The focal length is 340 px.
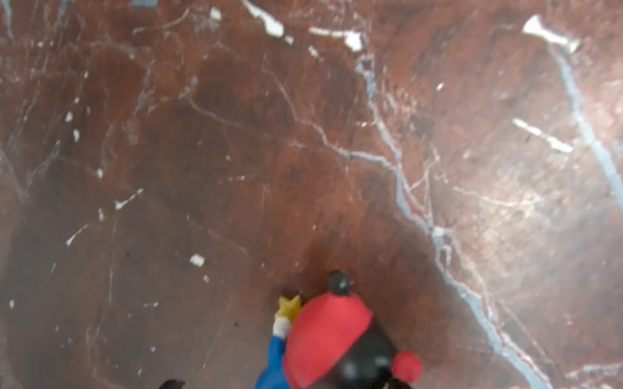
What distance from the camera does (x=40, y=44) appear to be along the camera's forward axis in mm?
108

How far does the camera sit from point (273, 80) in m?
0.098

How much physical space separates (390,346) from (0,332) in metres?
0.174

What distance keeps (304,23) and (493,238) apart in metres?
0.075

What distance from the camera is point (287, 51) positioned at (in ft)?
0.313

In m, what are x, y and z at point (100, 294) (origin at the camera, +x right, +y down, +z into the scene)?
(-0.084, 0.037, 0.126)

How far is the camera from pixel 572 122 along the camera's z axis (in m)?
0.087

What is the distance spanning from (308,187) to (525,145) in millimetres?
57

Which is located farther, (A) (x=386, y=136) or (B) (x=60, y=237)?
(B) (x=60, y=237)

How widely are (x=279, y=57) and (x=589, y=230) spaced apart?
0.299 feet

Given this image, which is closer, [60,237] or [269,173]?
[269,173]

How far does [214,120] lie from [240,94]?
1.1 centimetres

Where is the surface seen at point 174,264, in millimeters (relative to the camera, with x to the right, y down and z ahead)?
(-50, 24, 117)

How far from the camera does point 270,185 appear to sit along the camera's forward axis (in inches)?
4.11

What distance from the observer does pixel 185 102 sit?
0.340ft

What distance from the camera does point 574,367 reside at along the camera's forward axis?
0.326ft

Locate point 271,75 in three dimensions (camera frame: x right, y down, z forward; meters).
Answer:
(-0.012, -0.032, 0.097)

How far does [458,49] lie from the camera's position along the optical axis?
88mm

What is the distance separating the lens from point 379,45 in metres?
0.091

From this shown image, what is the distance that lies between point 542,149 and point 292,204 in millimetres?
66

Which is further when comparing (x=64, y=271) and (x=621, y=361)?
(x=64, y=271)
